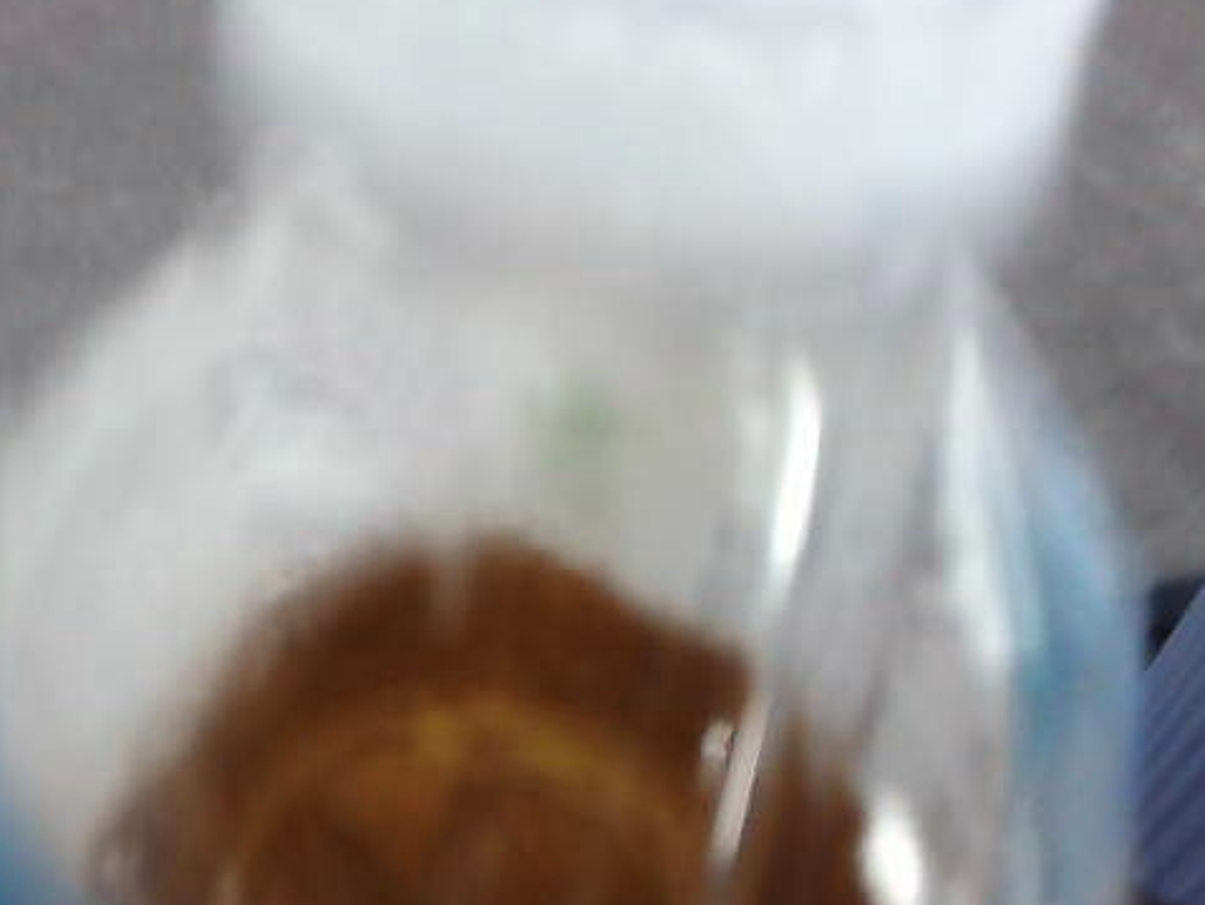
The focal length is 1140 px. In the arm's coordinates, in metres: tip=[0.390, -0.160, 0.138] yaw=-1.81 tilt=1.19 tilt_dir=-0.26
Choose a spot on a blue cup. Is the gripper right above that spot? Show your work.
Blue cup: at (1201, 807)
Spot straight below the gripper: (476, 880)
Gap right in the image ≈ 0.091 m
Gap up in the image ≈ 0.004 m
Image right, in the arm's axes = (cos(yaw), sin(yaw)) = (cos(-1.81), sin(-1.81)) = (-0.237, -0.972)
Image up, in the arm's axes = (-sin(yaw), cos(yaw)) = (0.972, -0.237)
Move = gap right * image right + gap up * image up = 0.091 * (-0.237, -0.972) + 0.004 * (0.972, -0.237) = (-0.018, -0.089) m
Target = tip + move = (0.390, -0.160) + (-0.018, -0.089) = (0.372, -0.249) m
Distance to move = sqrt((-0.018)^2 + (-0.089)^2) = 0.091 m
Lined up (within 0.02 m)? 0.091 >= 0.02, so no
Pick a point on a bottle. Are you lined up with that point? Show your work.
Bottle: at (550, 611)
Spot straight below the gripper: (476, 880)
Gap right in the image ≈ 0.023 m
Gap up in the image ≈ 0.117 m
Image right, in the arm's axes = (cos(yaw), sin(yaw)) = (cos(-1.81), sin(-1.81)) = (-0.237, -0.972)
Image up, in the arm's axes = (-sin(yaw), cos(yaw)) = (0.972, -0.237)
Move = gap right * image right + gap up * image up = 0.023 * (-0.237, -0.972) + 0.117 * (0.972, -0.237) = (0.108, -0.050) m
Target = tip + move = (0.390, -0.160) + (0.108, -0.050) = (0.498, -0.210) m
Distance to move = sqrt(0.108^2 + (-0.050)^2) = 0.119 m
Lined up (within 0.02 m)? 0.119 >= 0.02, so no
